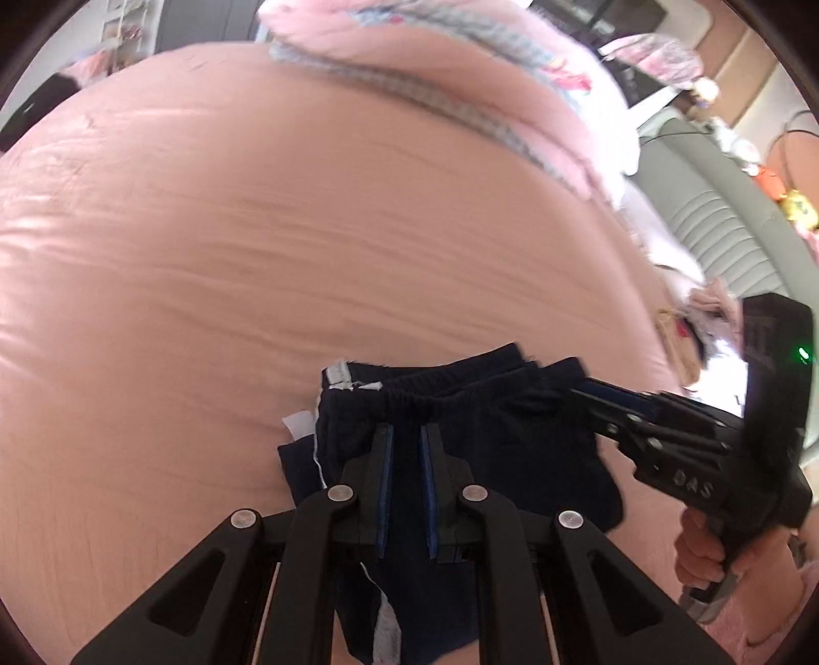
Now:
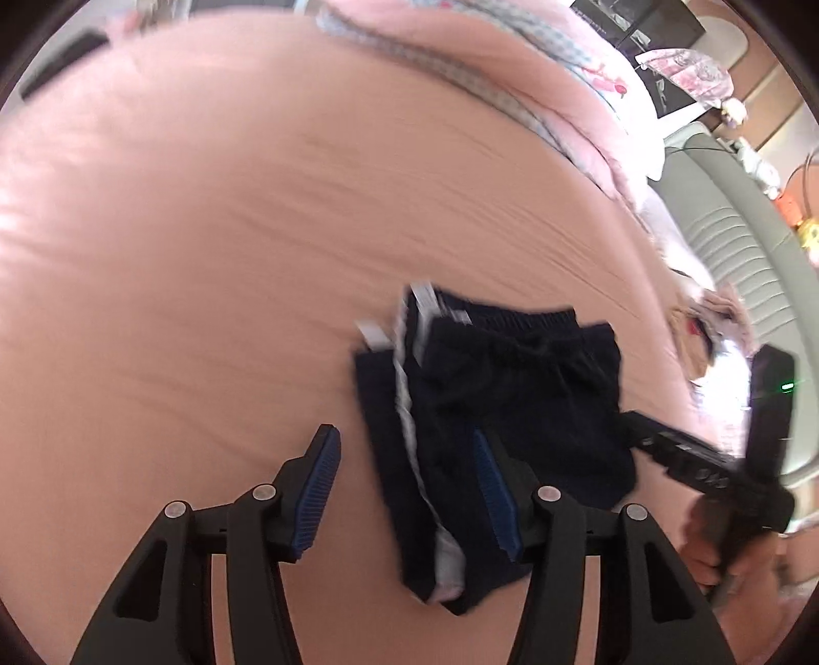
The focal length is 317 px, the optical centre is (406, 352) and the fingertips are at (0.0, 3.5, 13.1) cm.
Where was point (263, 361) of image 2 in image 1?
[197, 465]
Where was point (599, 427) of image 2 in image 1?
[566, 461]
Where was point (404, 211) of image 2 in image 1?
[343, 270]
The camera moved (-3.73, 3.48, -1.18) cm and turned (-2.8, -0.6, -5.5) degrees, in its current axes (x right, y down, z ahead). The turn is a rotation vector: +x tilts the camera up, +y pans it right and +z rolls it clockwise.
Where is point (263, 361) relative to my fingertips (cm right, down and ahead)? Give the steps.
In image 1: (197, 465)
Lens distortion: too large to triangulate
Depth ≈ 13.7 cm
Right of the camera ≈ -6.6 cm
Down from the camera ≈ 0.4 cm
From the fingertips = (right, down, depth) − fingertips = (-6.6, 0.4, 13.7) − (0.0, 3.5, 13.1) = (-6.6, -3.1, 0.6) cm
Between the fingers? no
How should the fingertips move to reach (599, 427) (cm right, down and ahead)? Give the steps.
In image 1: (566, 461)
Lens distortion: too large to triangulate
Depth ≈ 20.4 cm
Right of the camera ≈ 14.7 cm
Down from the camera ≈ 5.7 cm
From the fingertips = (right, down, depth) − fingertips = (14.7, 5.7, 20.4) − (0.0, 3.5, 13.1) = (14.7, 2.2, 7.3) cm
Between the fingers? no
